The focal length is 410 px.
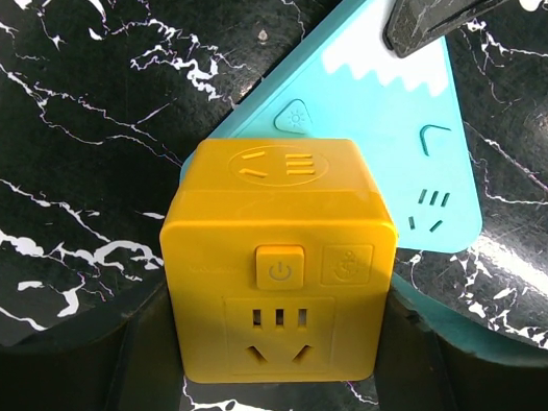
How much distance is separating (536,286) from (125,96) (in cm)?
27.2

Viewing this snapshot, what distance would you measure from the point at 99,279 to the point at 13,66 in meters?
0.104

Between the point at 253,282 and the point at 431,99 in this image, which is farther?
the point at 431,99

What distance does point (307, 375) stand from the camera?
121mm

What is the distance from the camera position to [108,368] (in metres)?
0.072

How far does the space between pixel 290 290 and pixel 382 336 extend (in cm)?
3.4

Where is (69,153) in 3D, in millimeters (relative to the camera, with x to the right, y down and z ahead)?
(-95, -24, 192)

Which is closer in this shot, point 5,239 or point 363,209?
point 363,209

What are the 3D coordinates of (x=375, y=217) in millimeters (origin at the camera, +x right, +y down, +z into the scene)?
(25, 3, 98)

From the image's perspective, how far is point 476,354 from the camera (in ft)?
0.210

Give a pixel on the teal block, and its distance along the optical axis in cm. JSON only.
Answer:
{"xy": [411, 162], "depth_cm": 18.2}

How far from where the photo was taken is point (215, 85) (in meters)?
0.197

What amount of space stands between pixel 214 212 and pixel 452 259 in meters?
0.191

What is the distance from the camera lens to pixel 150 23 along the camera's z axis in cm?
18.7

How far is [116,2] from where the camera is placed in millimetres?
183

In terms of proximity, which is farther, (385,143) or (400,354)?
(385,143)

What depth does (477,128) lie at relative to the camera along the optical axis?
0.746ft

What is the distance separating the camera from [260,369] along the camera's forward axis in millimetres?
119
